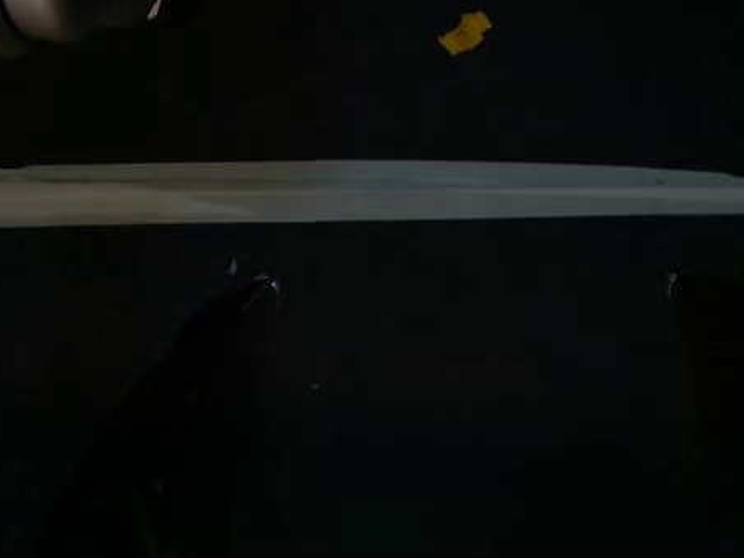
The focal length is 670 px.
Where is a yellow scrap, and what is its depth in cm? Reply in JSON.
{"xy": [466, 33], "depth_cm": 54.5}
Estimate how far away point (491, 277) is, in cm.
65.2
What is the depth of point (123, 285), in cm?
58.5
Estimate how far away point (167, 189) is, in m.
0.567
